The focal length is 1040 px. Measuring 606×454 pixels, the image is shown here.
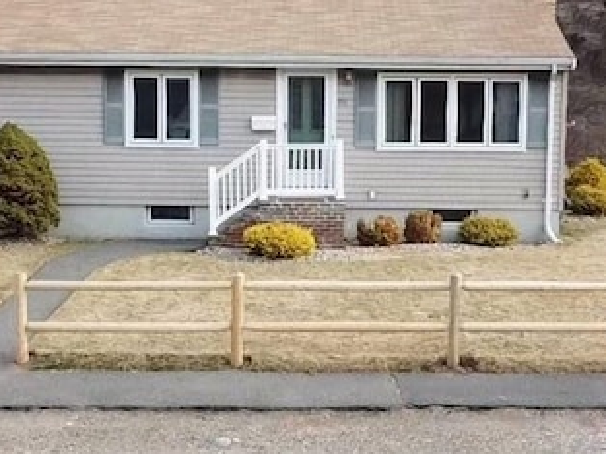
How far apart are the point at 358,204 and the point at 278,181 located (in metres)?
1.70

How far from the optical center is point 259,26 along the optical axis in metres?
19.2

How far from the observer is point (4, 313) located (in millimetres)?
11668

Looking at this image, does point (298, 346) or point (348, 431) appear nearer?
point (348, 431)

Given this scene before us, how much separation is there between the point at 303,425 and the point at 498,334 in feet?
12.7

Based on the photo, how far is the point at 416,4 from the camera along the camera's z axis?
20.5 meters

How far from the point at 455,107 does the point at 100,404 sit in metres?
11.5

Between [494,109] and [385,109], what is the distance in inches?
73.5

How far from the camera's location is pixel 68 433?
748 cm

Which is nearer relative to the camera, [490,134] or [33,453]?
[33,453]

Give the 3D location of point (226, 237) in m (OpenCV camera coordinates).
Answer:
(-1.26, 0.18, 17.02)

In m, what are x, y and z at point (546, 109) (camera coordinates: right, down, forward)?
(4.17, -2.02, 18.31)

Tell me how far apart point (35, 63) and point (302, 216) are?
530 centimetres

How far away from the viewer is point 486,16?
19637 millimetres

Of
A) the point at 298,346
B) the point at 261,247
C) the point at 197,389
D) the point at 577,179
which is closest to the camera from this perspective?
the point at 197,389

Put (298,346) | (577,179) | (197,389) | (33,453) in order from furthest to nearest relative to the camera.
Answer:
(577,179), (298,346), (197,389), (33,453)

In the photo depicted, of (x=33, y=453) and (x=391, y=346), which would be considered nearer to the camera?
(x=33, y=453)

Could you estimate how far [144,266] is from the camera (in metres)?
15.1

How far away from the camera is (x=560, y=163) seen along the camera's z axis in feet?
61.0

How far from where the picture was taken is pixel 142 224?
720 inches

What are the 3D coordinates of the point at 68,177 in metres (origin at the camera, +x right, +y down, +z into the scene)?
(-4.14, -0.88, 18.06)

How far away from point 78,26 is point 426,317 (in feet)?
32.5

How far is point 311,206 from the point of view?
17.3 m
